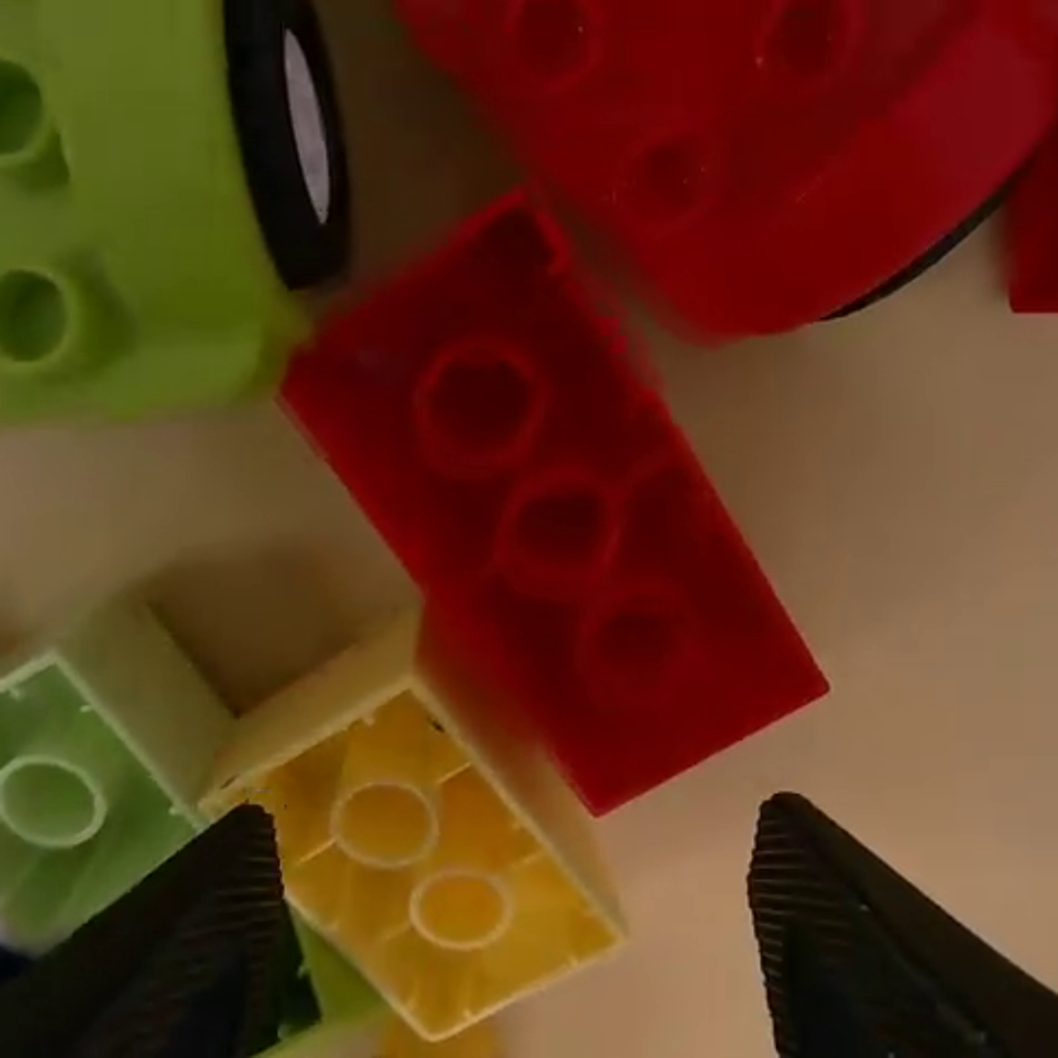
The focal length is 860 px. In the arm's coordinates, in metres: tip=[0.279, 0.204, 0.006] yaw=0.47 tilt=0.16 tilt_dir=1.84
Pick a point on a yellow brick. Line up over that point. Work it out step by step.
Yellow brick: at (426, 847)
Where the gripper would land: (516, 792)
Gap right in the image ~ -0.012 m
Gap up in the image ~ -0.008 m
Image right, in the arm's axes = (cos(yaw), sin(yaw)) = (cos(0.47), sin(0.47)) = (0.892, 0.453)
Image up, in the arm's axes = (-sin(yaw), cos(yaw)) = (-0.453, 0.892)
Move = gap right * image right + gap up * image up = -0.012 * (0.892, 0.453) + (-0.008) * (-0.453, 0.892) = (-0.007, -0.013) m
Goal = tip + move = (0.279, 0.204) + (-0.007, -0.013) = (0.272, 0.191) m
Distance to move = sqrt((-0.007)**2 + (-0.013)**2) = 0.015 m
Lined up before the move (within 0.02 m)? 0.015 < 0.02, so yes
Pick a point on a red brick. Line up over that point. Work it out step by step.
Red brick: at (552, 519)
Where the gripper would land: (516, 792)
Gap right in the image ~ 0.004 m
Gap up in the image ~ 0.034 m
Image right, in the arm's axes = (cos(yaw), sin(yaw)) = (cos(0.47), sin(0.47)) = (0.892, 0.453)
Image up, in the arm's axes = (-sin(yaw), cos(yaw)) = (-0.453, 0.892)
Move = gap right * image right + gap up * image up = 0.004 * (0.892, 0.453) + 0.034 * (-0.453, 0.892) = (-0.012, 0.032) m
Goal = tip + move = (0.279, 0.204) + (-0.012, 0.032) = (0.267, 0.236) m
Distance to move = sqrt((-0.012)**2 + 0.032**2) = 0.034 m
Lined up before the move (within 0.02 m)? 0.034 >= 0.02, so no
